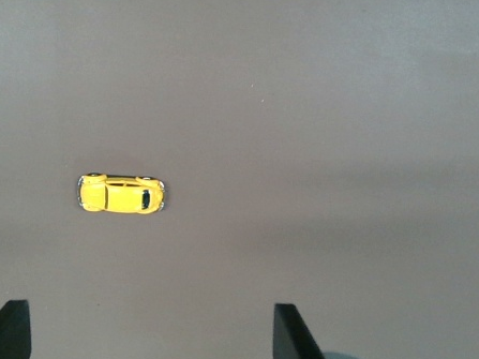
### Is the gap between the fingertips and the yellow beetle car at <121, 194> smaller than 50cm?
yes

